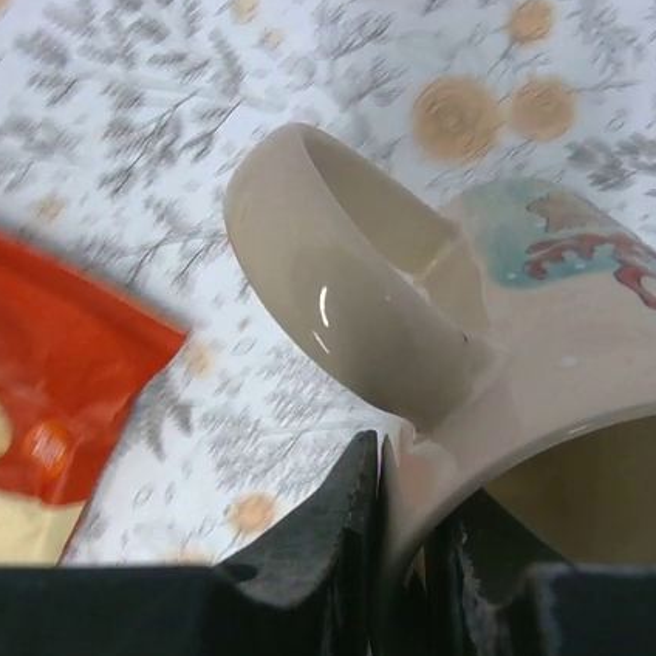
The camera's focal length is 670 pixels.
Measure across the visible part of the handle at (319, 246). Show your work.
True size ≈ 5.1 cm
Endpoints: (230, 180), (482, 366)
Size in the image = √((482 − 230)² + (366 − 180)²) = 313 px
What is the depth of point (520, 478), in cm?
16.1
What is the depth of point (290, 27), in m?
0.299
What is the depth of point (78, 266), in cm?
31.2
